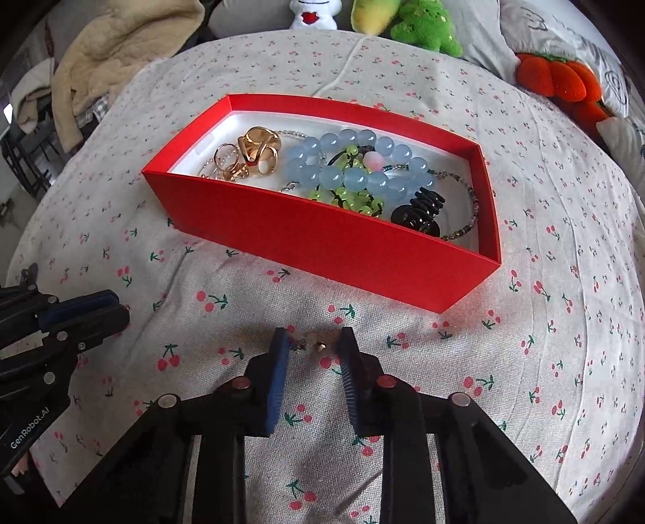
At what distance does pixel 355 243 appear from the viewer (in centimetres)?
10.0

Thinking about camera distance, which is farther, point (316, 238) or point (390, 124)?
point (390, 124)

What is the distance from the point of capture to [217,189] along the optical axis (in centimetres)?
10.0

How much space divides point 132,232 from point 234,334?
117 millimetres

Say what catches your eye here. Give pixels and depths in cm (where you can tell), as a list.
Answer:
- orange plush (556,80)
- blue bead bracelet (354,177)
- red box (323,237): 10.5 cm
- beige blanket (112,52)

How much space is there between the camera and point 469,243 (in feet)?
0.32

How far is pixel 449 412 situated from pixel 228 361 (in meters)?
0.10

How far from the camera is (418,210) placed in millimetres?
99

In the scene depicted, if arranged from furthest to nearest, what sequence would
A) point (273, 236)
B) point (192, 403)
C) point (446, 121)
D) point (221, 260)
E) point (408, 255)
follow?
1. point (446, 121)
2. point (221, 260)
3. point (273, 236)
4. point (408, 255)
5. point (192, 403)

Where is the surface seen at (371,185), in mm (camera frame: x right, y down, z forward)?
(27, -42, 112)

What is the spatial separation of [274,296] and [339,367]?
0.165 feet

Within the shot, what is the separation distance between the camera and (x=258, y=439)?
98 millimetres

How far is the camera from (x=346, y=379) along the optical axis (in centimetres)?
9.1

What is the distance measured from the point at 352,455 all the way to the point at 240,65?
487 mm

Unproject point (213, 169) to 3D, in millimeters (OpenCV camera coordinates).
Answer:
(-62, -63, 132)

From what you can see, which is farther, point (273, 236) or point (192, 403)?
point (273, 236)

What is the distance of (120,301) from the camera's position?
12.7 cm

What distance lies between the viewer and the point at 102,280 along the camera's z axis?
133mm
